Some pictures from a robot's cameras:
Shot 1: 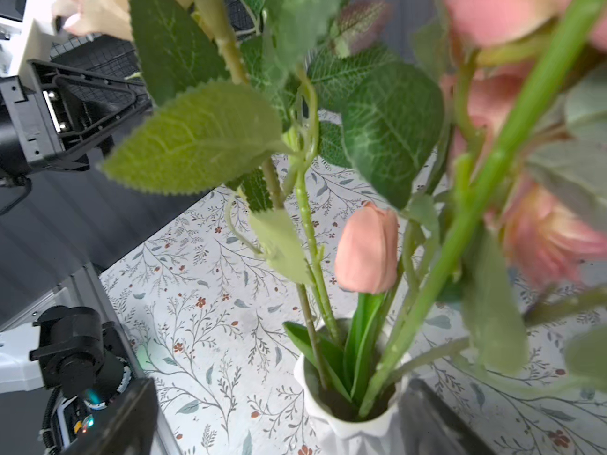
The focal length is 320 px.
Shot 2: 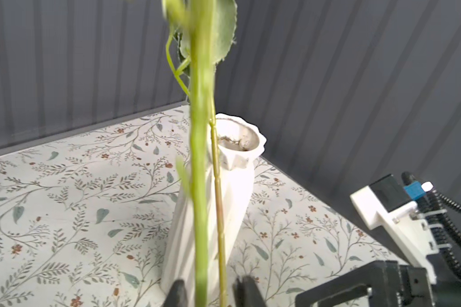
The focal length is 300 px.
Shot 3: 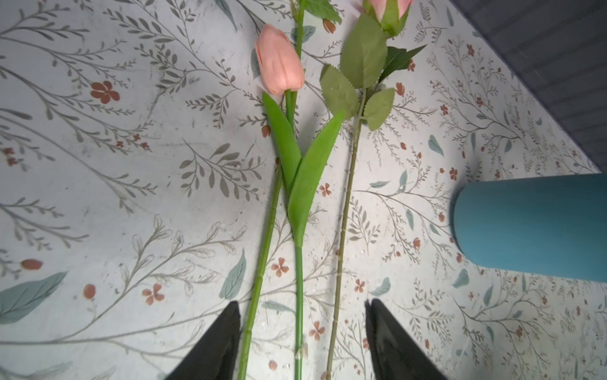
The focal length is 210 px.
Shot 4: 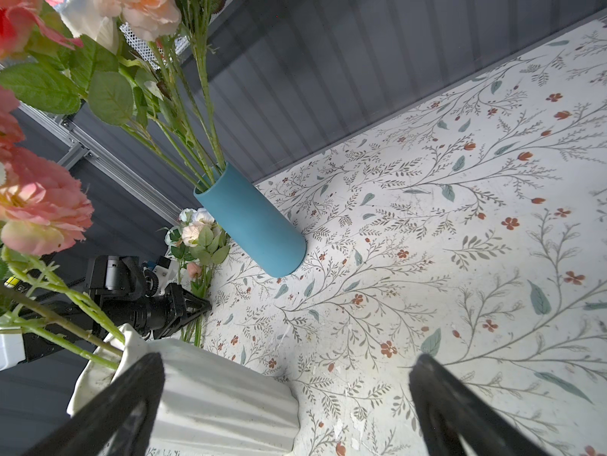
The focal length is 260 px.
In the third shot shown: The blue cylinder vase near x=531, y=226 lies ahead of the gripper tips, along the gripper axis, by 3.9 in.
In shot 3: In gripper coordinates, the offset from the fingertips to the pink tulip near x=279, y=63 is 0.6 in left, 3.8 in up and 4.8 in forward.
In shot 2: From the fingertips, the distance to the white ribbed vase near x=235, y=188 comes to 8.2 in.
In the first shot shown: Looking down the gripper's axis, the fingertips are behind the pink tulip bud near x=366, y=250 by 3.0 in.
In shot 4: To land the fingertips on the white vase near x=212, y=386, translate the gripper 2.7 in left, 5.9 in down and 3.5 in forward.
